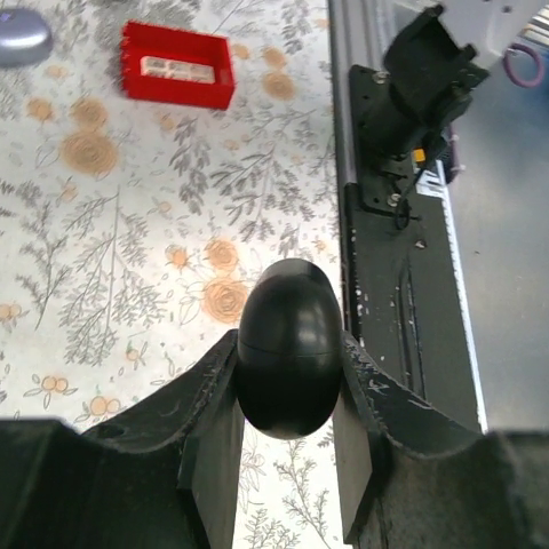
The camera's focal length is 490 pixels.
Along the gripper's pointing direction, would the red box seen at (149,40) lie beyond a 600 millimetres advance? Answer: no
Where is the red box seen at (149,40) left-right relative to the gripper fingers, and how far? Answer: left by 5.4 inches
